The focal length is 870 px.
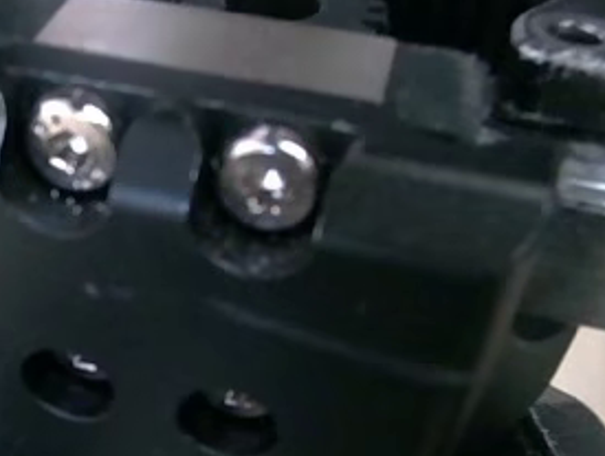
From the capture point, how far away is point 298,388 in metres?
0.050

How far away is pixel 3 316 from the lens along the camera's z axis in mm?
50

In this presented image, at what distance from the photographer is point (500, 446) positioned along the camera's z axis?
0.241ft

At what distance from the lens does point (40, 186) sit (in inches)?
1.92

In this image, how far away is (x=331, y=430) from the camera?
0.051 metres

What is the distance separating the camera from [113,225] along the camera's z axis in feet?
0.155

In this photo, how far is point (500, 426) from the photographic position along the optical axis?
70 mm

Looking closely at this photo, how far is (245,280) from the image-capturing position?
48 mm

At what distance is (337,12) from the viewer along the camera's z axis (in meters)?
0.061
